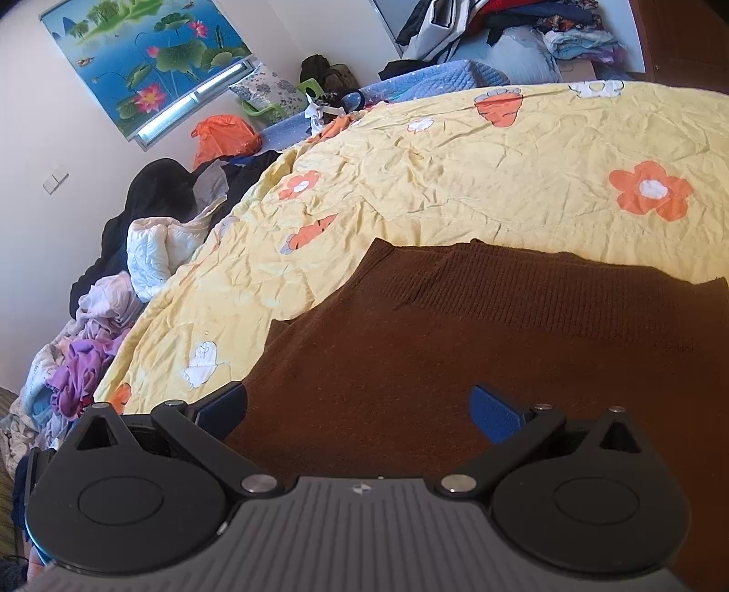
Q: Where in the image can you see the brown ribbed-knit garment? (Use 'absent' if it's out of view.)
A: (479, 346)
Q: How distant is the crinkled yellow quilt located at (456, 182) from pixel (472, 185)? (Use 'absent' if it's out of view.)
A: 0.024 m.
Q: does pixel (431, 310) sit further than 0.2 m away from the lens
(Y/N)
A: Y.
